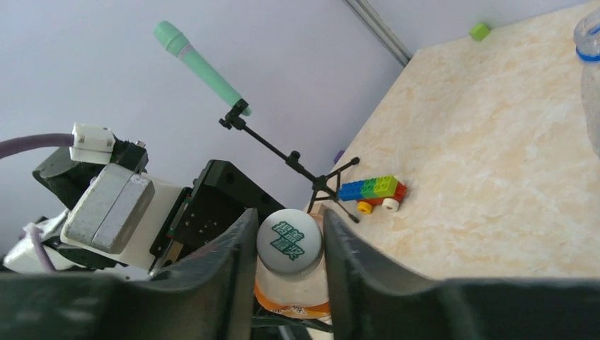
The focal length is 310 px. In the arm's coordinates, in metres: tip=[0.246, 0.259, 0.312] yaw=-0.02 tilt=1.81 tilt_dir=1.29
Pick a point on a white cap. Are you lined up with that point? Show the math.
White cap: pixel (288, 239)
Where the gripper would land if lowered straight down: below the picture
Gap right in the picture ≈ -0.001 m
Gap up in the picture ≈ -0.020 m, ignoring height (the point only appears above the landing spot because of the viewpoint)
Picture right, in the arm's axes = (cos(yaw), sin(yaw)) = (cos(-0.02), sin(-0.02)) = (1.000, -0.020)
Picture up, in the arm's axes = (-sin(yaw), cos(yaw)) = (0.020, 1.000)
Move = gap right × picture right + gap up × picture up = -0.001 × (1.000, -0.020) + (-0.020) × (0.020, 1.000) = (-0.001, -0.020) m
New position = tip + move = (0.246, 0.259) + (-0.001, -0.020) = (0.245, 0.239) m
Length of the move = √((-0.001)² + (-0.020)²) = 0.02002 m
Lined up (within 0.02 m)? 0.02002 ≥ 0.02, so no
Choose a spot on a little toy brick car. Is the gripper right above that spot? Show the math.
Little toy brick car: pixel (371, 190)
Where the gripper would land if lowered straight down: below the picture
Gap right in the picture ≈ -0.056 m
Gap up in the picture ≈ 0.344 m
Picture right, in the arm's axes = (cos(yaw), sin(yaw)) = (cos(-0.02), sin(-0.02)) = (1.000, -0.020)
Picture up, in the arm's axes = (-sin(yaw), cos(yaw)) = (0.020, 1.000)
Move = gap right × picture right + gap up × picture up = -0.056 × (1.000, -0.020) + 0.344 × (0.020, 1.000) = (-0.049, 0.345) m
New position = tip + move = (0.246, 0.259) + (-0.049, 0.345) = (0.197, 0.604) m
Length of the move = √((-0.049)² + 0.345²) = 0.348 m
Lined up (within 0.02 m)? 0.348 ≥ 0.02, so no
